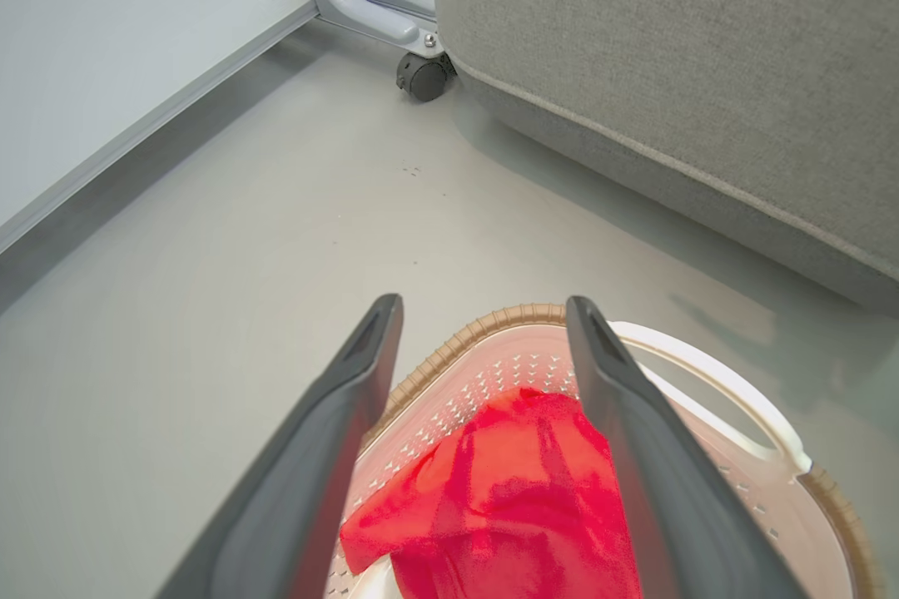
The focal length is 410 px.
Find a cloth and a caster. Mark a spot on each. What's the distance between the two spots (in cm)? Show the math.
Cloth: at (495, 522), depth ≈ 22.5 cm
Caster: at (422, 71), depth ≈ 50.3 cm
Difference in the image plane ≈ 40.8 cm
Depth difference = 50.3 - 22.5 = 27.8 cm
Distance = sqrt(difference in the image plane^2 + depth difference^2) = sqrt(40.8^2 + 27.8^2) = 49.4 cm
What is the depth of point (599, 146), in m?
0.353
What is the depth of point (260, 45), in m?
0.495
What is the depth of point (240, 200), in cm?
47.1
